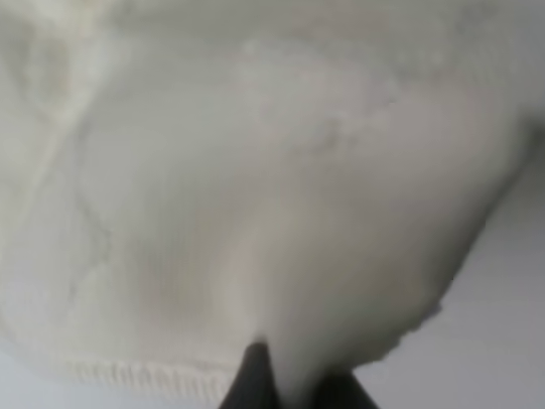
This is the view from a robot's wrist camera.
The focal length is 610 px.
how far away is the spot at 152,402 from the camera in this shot 17.8 cm
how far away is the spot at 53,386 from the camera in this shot 17.9 cm
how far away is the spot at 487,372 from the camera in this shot 17.2 cm
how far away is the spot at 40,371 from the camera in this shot 17.8 cm
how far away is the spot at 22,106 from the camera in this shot 16.8 cm
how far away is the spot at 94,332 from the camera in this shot 17.5 cm
